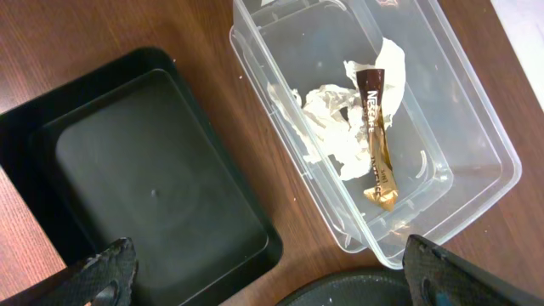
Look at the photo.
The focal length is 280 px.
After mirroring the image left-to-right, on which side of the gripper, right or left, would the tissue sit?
Left

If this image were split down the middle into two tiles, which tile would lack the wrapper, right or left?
Left

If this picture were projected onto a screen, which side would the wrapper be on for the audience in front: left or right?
Right

